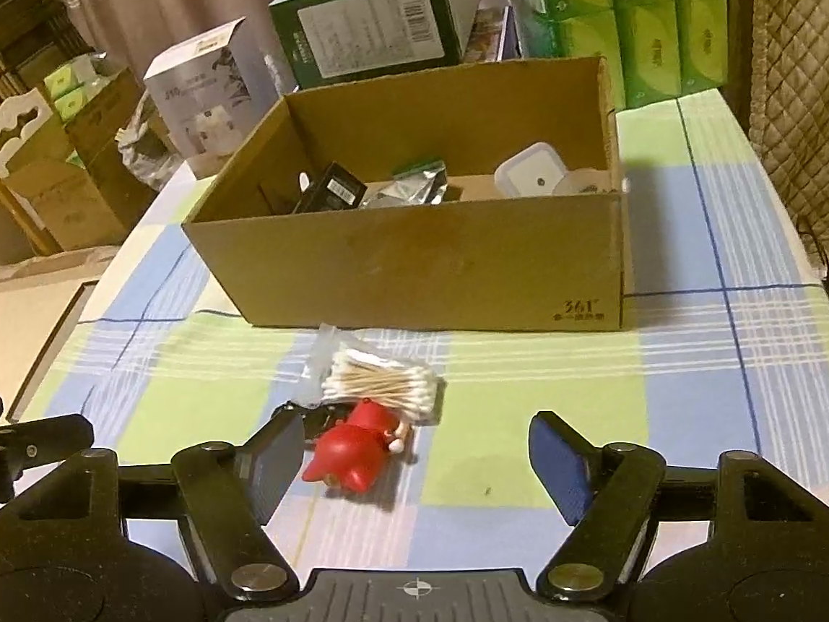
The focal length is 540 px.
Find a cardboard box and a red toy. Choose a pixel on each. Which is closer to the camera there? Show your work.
Cardboard box: pixel (211, 87), depth ≈ 64.2 cm
Red toy: pixel (352, 453), depth ≈ 32.7 cm
Compare the depths: 32.7 < 64.2
Answer: red toy
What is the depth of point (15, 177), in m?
1.11
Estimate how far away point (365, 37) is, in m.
0.55
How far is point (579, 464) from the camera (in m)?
0.10
